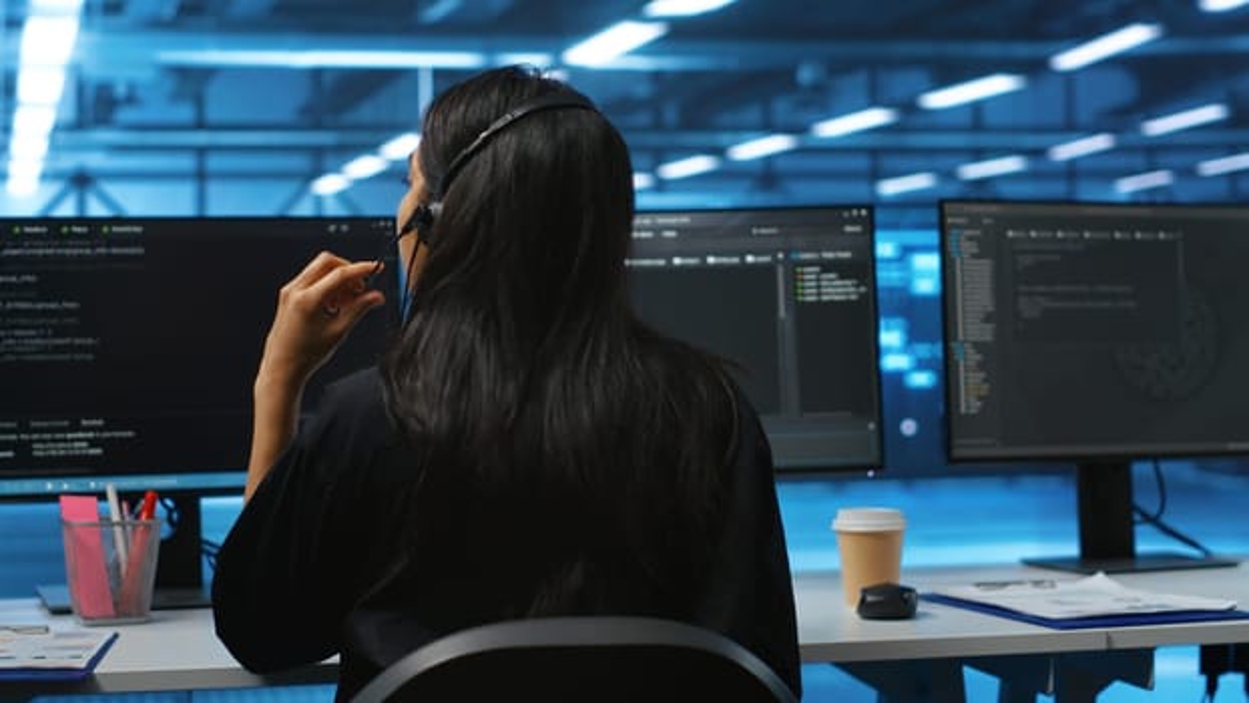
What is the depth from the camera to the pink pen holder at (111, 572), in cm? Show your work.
Edges: (108, 519), (108, 623)
Physical span parallel to the image plane ≈ 12.8 cm
Apparent span = 623 - 519 = 104 px
Focal length ≈ 1550 px
Distance from the camera = focal length × physical span / apparent span = 1550 × 12.8 / 104 = 190.8 cm
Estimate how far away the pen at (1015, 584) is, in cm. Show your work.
Edges: (974, 586), (1056, 582)
Physical span parallel to the image plane ≈ 11.3 cm
Apparent span = √((1056 - 974)² + (586 - 582)²) = 82 px
Distance from the camera = focal length × physical span / apparent span = 1550 × 11.3 / 82 = 213.6 cm
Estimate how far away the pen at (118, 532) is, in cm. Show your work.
Edges: (111, 482), (124, 572)
Physical span parallel to the image plane ≈ 11.1 cm
Apparent span = √((124 - 111)² + (572 - 482)²) = 91 px
Distance from the camera = focal length × physical span / apparent span = 1550 × 11.1 / 91 = 189.1 cm
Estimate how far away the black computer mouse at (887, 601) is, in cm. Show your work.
Edges: (857, 602), (918, 602)
Physical span parallel to the image plane ≈ 7.3 cm
Apparent span = 918 - 857 = 61 px
Distance from the camera = focal length × physical span / apparent span = 1550 × 7.3 / 61 = 185.5 cm
